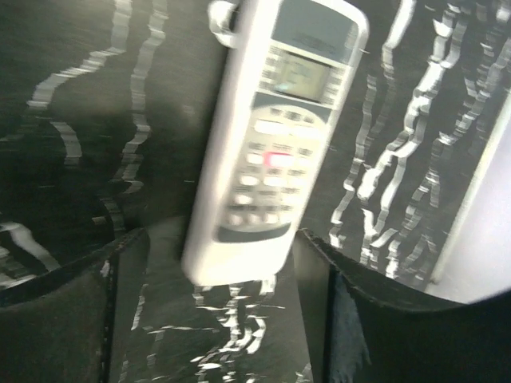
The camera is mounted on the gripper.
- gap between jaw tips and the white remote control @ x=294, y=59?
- Distance is 0.078 m.
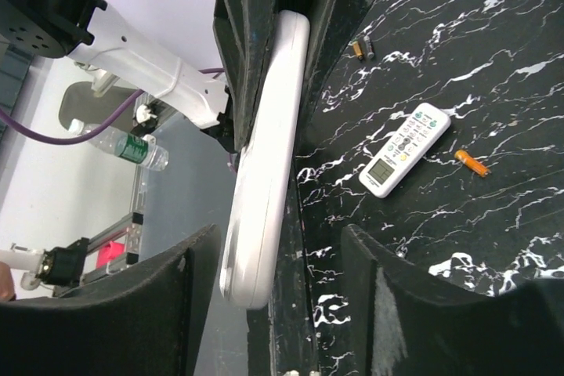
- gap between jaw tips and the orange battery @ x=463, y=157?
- Distance is 0.321 m.
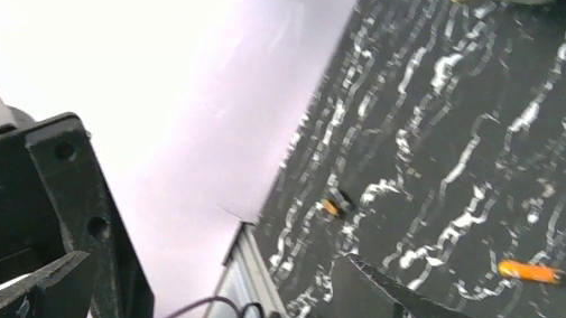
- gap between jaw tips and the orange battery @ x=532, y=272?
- Distance is 0.288 m.
